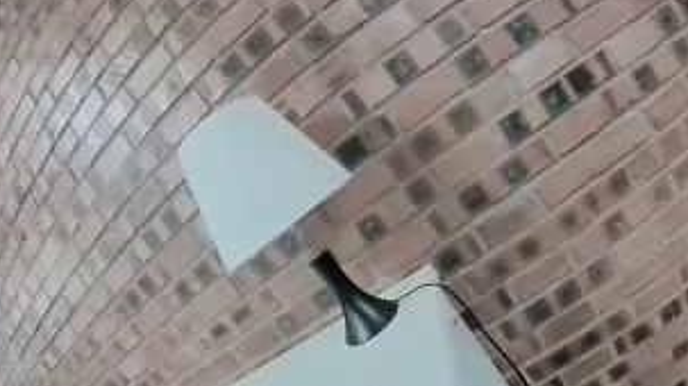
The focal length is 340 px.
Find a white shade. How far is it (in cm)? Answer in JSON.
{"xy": [255, 173], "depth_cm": 39.0}
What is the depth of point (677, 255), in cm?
51.7
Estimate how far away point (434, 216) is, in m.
0.561
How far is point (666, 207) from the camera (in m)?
0.499
